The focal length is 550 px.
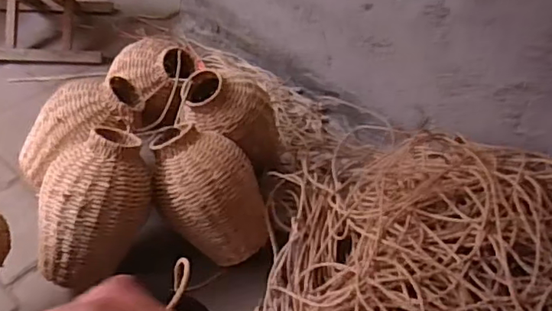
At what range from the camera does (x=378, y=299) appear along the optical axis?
82.6 centimetres

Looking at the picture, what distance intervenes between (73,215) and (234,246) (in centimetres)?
27.7

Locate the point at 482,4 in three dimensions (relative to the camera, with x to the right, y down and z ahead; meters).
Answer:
(0.377, -0.277, 0.998)

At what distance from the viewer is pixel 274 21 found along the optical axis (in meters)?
1.341

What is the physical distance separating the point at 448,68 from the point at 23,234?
2.941 ft

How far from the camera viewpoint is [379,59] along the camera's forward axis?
4.011ft

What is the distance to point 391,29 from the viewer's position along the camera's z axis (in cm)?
115.2

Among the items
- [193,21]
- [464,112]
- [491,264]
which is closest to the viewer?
[491,264]

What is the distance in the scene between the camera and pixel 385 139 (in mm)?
1237

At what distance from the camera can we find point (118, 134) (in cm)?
94.4

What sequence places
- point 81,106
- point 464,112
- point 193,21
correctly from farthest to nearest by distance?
point 193,21 > point 464,112 > point 81,106

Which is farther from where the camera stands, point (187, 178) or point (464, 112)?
point (464, 112)

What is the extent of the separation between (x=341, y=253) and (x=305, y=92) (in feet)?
1.682

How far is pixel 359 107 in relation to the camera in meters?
1.336

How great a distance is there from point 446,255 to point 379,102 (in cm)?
53.6

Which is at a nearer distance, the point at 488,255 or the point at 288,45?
the point at 488,255

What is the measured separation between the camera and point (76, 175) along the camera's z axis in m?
0.853

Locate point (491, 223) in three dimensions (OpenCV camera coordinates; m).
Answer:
(0.321, 0.100, 0.838)

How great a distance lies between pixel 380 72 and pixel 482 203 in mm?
451

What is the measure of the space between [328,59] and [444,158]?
41.9 centimetres

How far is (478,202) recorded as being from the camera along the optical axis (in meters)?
0.883

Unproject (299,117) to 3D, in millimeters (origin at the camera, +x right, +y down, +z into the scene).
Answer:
(58, -97, 1377)

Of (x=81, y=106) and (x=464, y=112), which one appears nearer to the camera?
(x=81, y=106)
